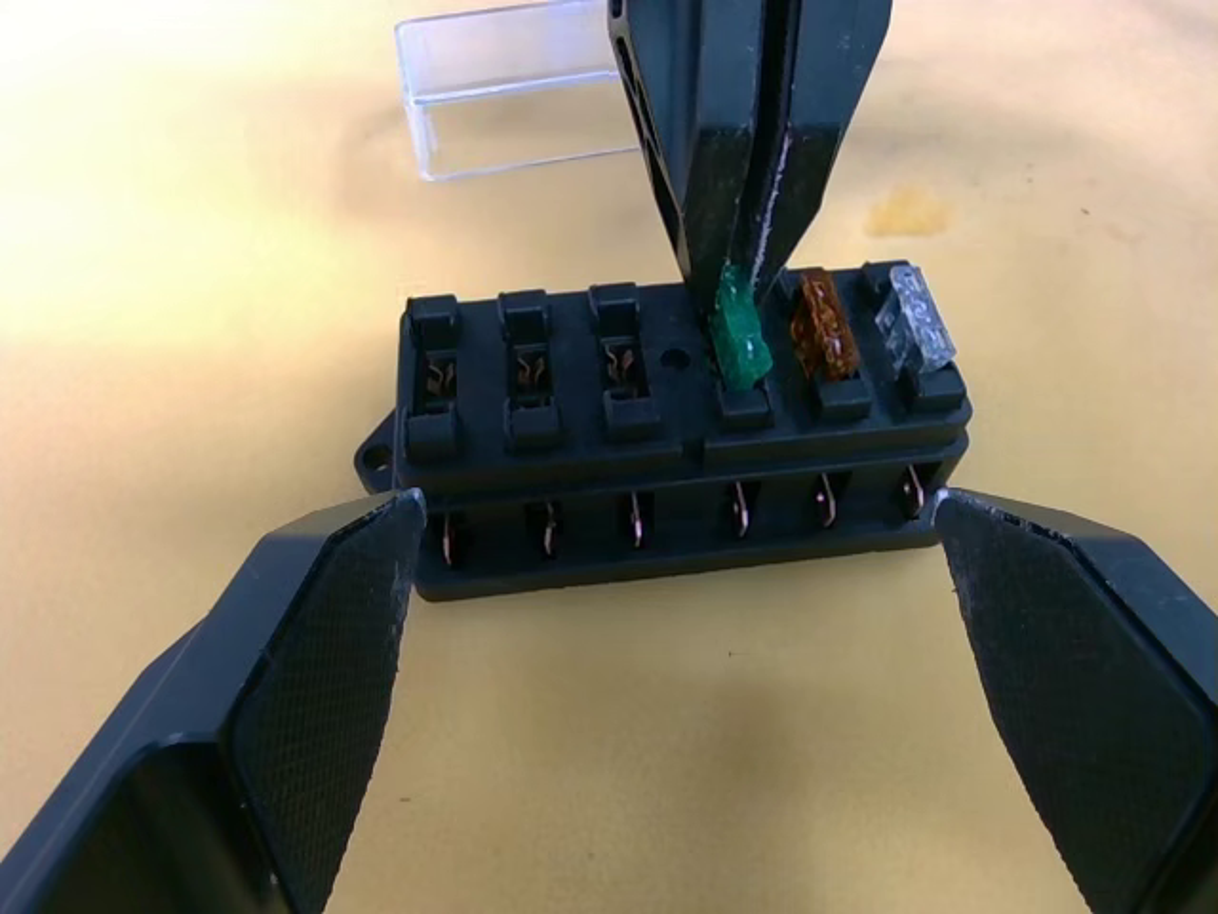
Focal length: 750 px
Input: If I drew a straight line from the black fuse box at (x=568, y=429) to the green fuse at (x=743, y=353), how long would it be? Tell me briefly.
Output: Approximately 1.3 inches.
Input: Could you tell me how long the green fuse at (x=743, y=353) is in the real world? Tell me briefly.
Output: 0.7 inches.
